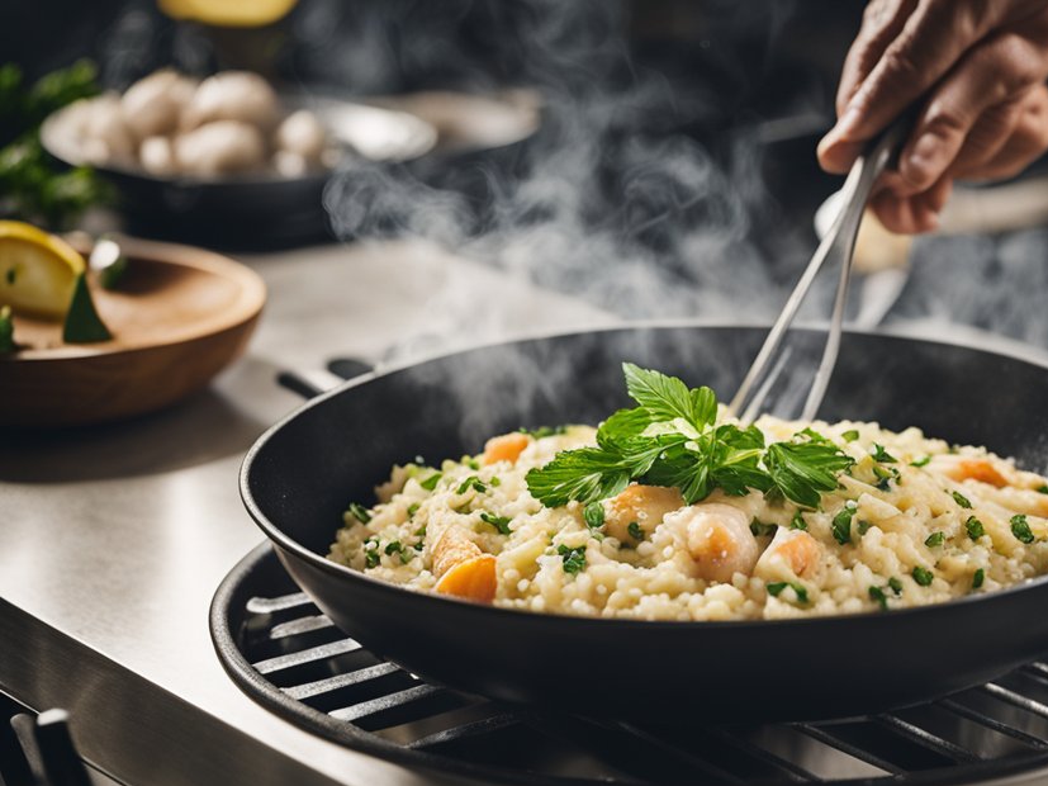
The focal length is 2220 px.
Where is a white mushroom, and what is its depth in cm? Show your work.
Position in the image: (233, 100)
Edges: (183, 112), (278, 99)
Apparent span = √((278 − 183)² + (112 − 99)²) = 96 px
True span ≈ 5.1 cm
Distance from the camera = focal length × true span / apparent span = 2220 × 5.1 / 96 = 117.9 cm
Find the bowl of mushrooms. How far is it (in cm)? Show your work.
Position in the image: (228, 154)
Edges: (43, 143), (426, 154)
Apparent span = √((426 − 43)² + (154 − 143)²) = 383 px
True span ≈ 19.7 cm
Distance from the camera = focal length × true span / apparent span = 2220 × 19.7 / 383 = 114.2 cm
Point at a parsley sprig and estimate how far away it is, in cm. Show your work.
Position in the image: (686, 453)
Edges: (532, 470), (853, 462)
Apparent span = √((853 − 532)² + (470 − 462)²) = 321 px
True span ≈ 9.5 cm
Distance from the camera = focal length × true span / apparent span = 2220 × 9.5 / 321 = 65.7 cm
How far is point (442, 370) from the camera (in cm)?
76.3
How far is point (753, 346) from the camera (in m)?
0.80
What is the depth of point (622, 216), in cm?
150.6
